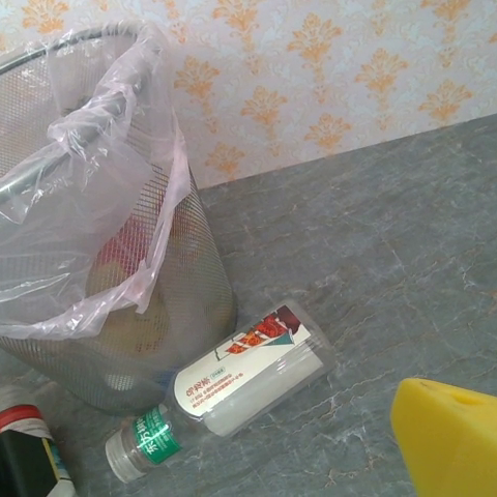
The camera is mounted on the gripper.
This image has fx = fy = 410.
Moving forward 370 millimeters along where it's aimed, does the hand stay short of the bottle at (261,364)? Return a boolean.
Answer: false
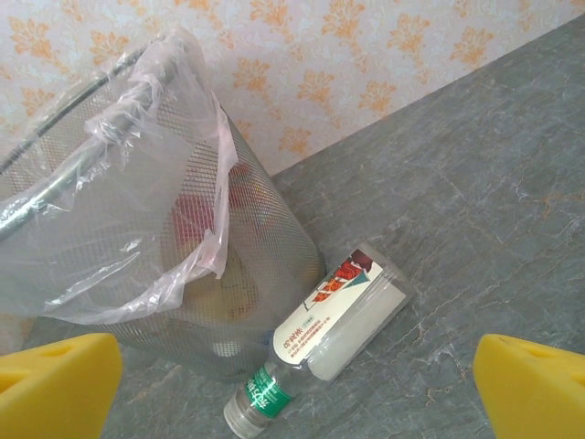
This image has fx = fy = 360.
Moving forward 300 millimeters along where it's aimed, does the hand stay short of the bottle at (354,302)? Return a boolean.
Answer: false
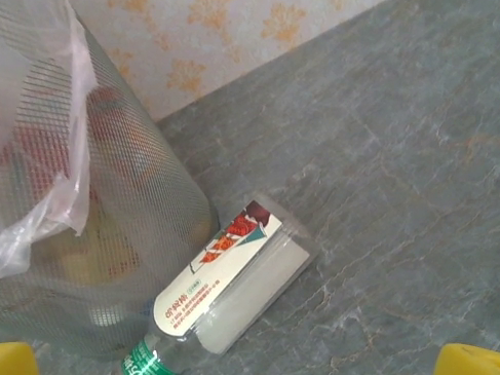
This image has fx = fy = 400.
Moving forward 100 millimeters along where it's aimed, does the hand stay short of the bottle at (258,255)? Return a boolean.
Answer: true
